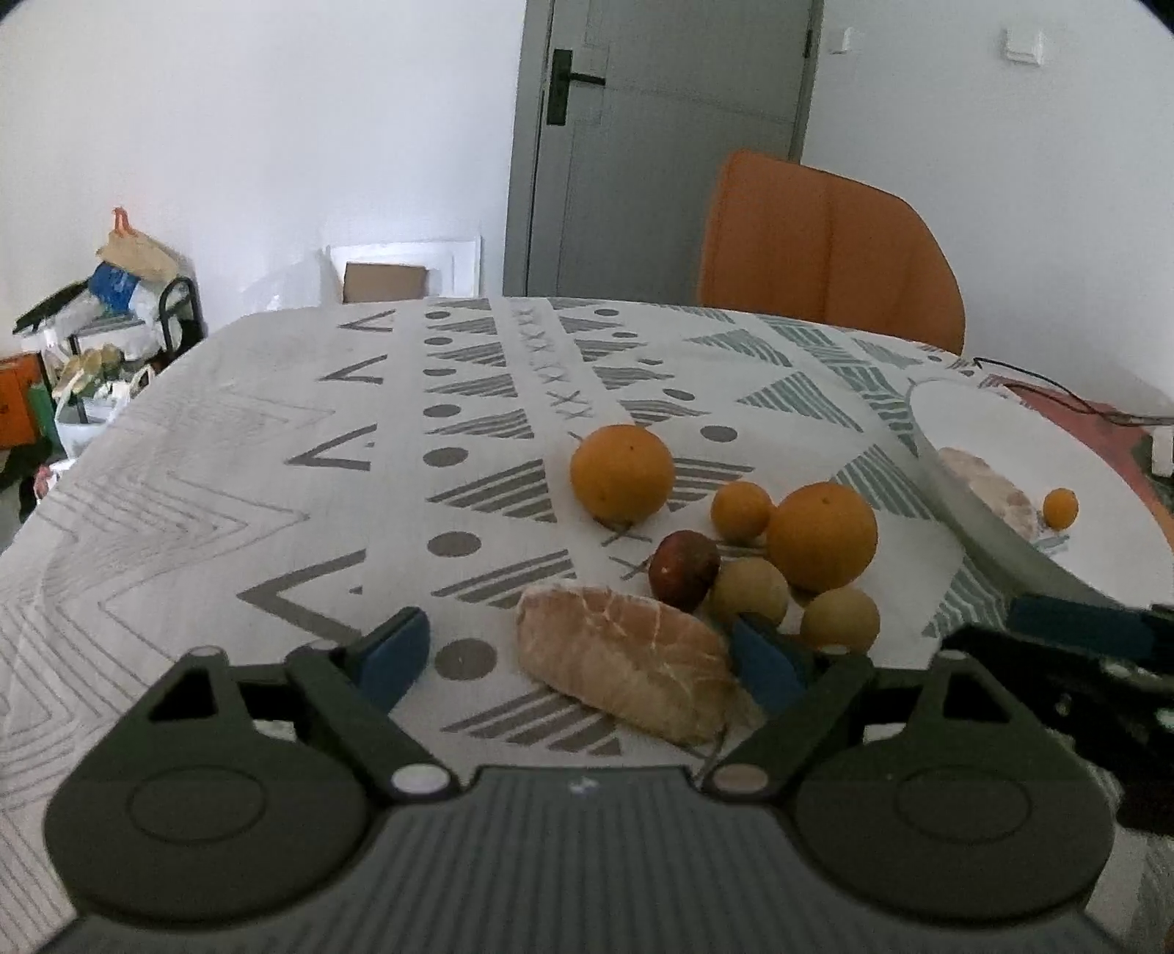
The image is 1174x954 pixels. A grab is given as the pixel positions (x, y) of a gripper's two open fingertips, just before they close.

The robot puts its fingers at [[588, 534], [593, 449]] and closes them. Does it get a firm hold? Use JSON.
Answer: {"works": true}

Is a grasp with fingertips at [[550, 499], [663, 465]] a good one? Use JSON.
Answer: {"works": true}

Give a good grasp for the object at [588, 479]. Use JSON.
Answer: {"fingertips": [[562, 511], [682, 484]]}

